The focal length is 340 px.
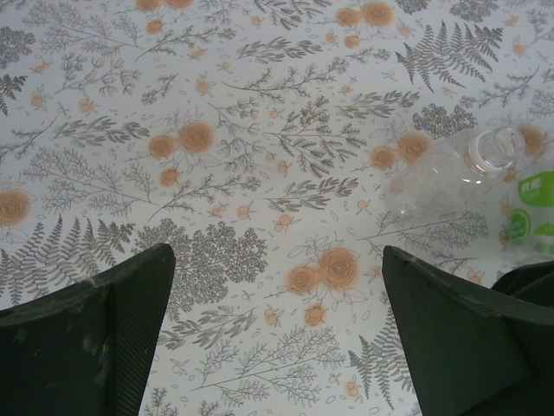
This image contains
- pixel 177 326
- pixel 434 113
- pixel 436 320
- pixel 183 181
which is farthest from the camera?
pixel 434 113

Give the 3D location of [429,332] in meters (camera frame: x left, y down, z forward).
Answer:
(-0.047, 0.037, 0.102)

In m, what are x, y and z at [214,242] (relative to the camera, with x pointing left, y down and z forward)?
(0.065, 0.037, 0.372)

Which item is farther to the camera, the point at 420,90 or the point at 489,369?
the point at 420,90

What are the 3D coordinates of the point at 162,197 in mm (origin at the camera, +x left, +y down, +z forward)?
(125, -13, 381)

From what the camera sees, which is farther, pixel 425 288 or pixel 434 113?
pixel 434 113

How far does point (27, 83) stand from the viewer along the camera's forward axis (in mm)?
405

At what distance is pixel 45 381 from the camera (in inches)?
2.78

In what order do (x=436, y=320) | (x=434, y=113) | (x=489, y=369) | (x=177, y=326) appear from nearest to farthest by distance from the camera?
(x=489, y=369)
(x=436, y=320)
(x=177, y=326)
(x=434, y=113)

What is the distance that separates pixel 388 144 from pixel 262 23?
0.23 m

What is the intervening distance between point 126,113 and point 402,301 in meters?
0.39

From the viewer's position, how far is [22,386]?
65 millimetres

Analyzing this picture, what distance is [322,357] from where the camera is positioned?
13.77 inches

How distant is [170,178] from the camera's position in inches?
15.21

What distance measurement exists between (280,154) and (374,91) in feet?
0.48

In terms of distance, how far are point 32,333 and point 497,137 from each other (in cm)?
28.2

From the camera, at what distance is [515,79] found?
43.6 cm

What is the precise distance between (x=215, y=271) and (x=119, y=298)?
10.60 inches

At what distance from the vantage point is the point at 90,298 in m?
0.09

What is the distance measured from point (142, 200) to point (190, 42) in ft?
0.70

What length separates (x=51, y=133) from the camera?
0.39 metres

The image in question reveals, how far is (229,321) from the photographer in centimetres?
35.4

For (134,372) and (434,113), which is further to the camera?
(434,113)
